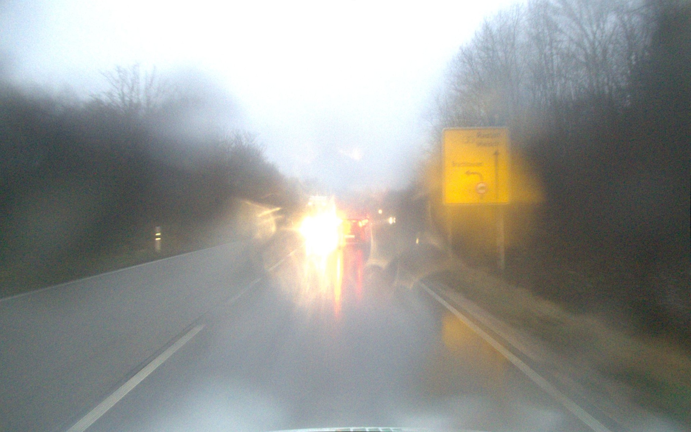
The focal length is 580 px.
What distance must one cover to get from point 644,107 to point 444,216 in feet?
26.1

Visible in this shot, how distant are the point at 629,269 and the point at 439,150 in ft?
24.8

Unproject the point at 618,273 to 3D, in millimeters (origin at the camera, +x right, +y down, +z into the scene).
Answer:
(6776, 1478, 14713)

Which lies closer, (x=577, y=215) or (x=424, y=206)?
(x=577, y=215)

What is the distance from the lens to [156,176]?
3485 centimetres

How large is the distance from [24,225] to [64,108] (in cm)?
852

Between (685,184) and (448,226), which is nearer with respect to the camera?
(685,184)

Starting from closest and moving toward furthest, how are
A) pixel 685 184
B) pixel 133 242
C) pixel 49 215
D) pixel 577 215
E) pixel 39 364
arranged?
pixel 39 364 < pixel 685 184 < pixel 577 215 < pixel 49 215 < pixel 133 242

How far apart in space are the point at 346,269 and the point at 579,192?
14144mm

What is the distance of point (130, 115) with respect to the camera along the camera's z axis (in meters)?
31.8

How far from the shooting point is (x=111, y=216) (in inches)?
1150

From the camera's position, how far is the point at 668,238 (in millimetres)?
14032

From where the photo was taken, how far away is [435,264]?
20.2m

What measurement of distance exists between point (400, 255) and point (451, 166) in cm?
335

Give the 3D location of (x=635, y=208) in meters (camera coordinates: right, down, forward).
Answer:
(6.80, -0.09, 13.90)

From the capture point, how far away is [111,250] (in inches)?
840

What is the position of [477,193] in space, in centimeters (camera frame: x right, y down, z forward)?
(426, -60, 1968)

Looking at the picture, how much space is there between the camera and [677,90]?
12.2 metres

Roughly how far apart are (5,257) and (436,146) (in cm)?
1334

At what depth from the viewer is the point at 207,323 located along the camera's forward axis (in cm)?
807

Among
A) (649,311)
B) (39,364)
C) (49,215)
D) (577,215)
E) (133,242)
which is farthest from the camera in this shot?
(133,242)

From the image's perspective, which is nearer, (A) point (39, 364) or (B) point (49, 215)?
(A) point (39, 364)

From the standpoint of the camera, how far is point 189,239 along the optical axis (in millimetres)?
32020
